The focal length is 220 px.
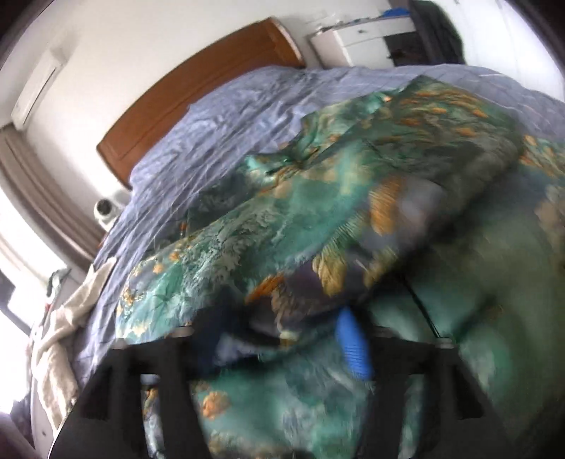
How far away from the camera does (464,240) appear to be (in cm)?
10.4

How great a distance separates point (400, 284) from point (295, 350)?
74mm

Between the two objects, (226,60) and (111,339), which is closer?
(111,339)

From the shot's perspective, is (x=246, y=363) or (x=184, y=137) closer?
(x=246, y=363)

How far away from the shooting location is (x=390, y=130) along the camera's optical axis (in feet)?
0.632

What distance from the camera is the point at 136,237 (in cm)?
50.2

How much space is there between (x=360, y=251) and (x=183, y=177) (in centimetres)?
70.1

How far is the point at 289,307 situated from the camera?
102 mm

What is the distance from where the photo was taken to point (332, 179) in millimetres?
149

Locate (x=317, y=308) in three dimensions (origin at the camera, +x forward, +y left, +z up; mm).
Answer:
(96, -17, -34)

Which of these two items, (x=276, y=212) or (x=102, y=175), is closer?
(x=276, y=212)

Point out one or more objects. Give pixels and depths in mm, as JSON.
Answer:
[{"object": "garment", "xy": [353, 198], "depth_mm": 125}]

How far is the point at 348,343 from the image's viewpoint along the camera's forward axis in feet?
0.263

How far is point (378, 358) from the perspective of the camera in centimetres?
6.0

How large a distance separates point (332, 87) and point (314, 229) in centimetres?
66.9

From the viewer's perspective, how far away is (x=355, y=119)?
27.1 cm

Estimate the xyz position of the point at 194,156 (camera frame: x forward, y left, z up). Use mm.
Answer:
(828, 365, 324)

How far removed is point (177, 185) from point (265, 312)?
2.105ft
